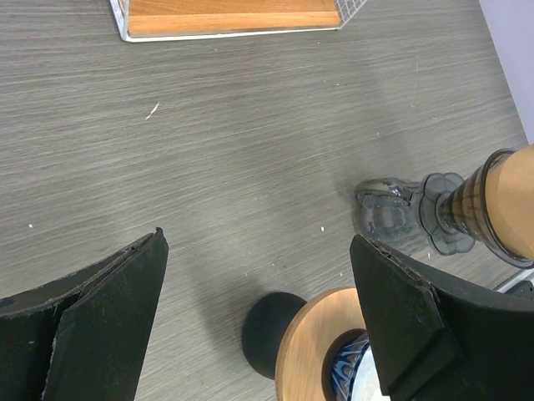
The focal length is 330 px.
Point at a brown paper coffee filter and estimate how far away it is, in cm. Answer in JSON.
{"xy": [511, 181], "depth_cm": 26.1}
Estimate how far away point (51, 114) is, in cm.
30.9
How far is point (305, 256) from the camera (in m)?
0.395
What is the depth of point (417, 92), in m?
0.524
